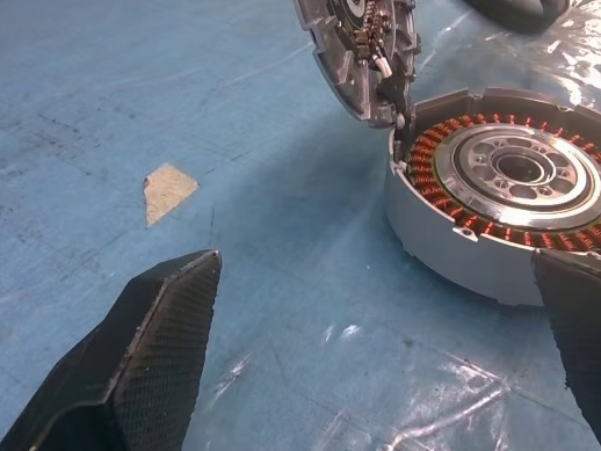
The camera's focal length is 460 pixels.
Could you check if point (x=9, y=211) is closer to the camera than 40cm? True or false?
True.
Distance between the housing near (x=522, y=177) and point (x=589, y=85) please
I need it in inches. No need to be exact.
Roughly 6in.
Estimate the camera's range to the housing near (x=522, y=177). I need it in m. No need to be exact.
Roughly 0.15m.
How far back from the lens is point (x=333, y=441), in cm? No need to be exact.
Roughly 12cm.
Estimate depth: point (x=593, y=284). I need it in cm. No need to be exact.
Roughly 8cm.
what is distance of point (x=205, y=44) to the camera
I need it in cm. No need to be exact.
Roughly 29cm.
